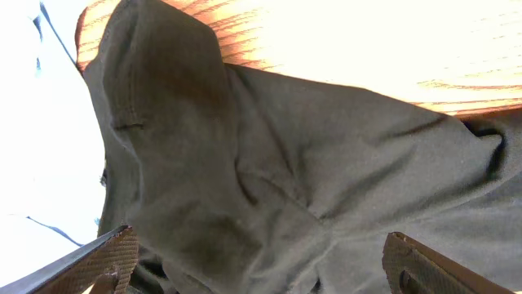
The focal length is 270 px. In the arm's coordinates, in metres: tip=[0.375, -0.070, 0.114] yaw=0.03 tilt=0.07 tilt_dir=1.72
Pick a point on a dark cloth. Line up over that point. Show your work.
Dark cloth: pixel (269, 171)
Where the gripper would land: (262, 133)
Offset right in the image ≈ 0.006 m
Offset up in the image ≈ -0.033 m
Image right, in the arm's axes = (cos(yaw), sin(yaw)) = (cos(0.03), sin(0.03)) = (1.000, 0.030)
Image up, in the arm's axes = (-sin(yaw), cos(yaw)) = (-0.030, 1.000)
Move = offset right × image right + offset up × image up = 0.006 × (1.000, 0.030) + (-0.033) × (-0.030, 1.000) = (0.007, -0.033) m
Goal = tip + move = (0.375, -0.070) + (0.007, -0.033) = (0.382, -0.103) m
Length of the move = √(0.007² + (-0.033)²) = 0.034 m
Lined up before moving (within 0.02 m)? 0.034 ≥ 0.02, so no
